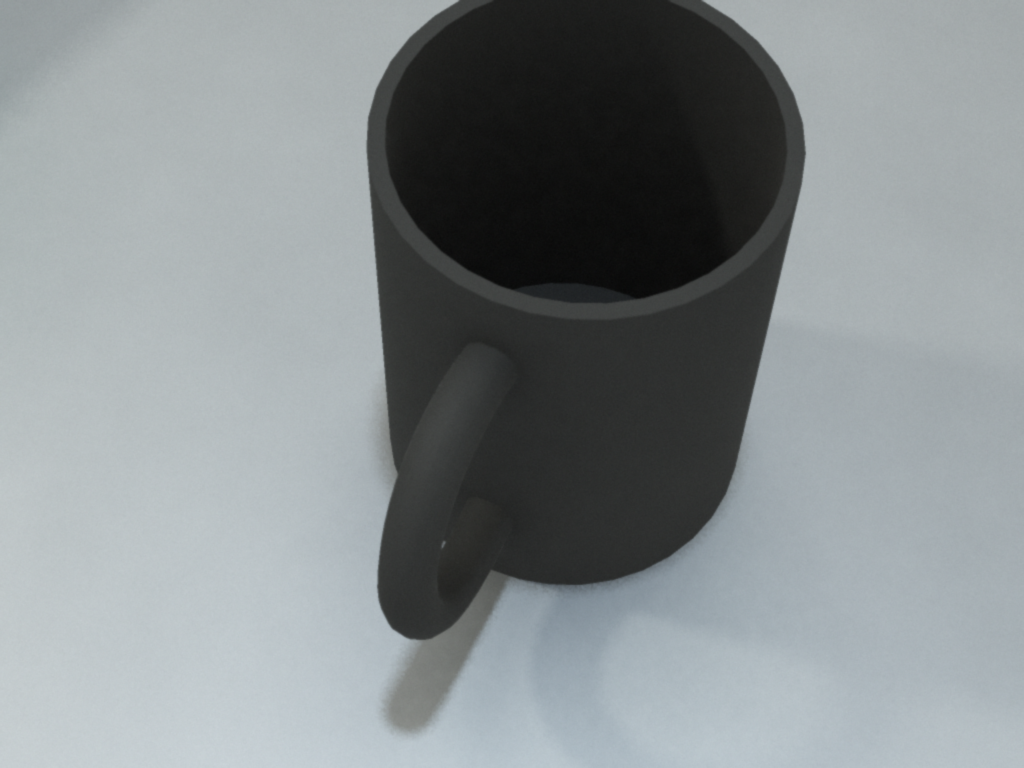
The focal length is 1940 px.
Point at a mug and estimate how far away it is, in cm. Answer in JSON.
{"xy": [570, 211], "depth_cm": 39.0}
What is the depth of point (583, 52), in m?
0.348
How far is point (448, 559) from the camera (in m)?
0.352
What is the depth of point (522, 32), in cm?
34.2
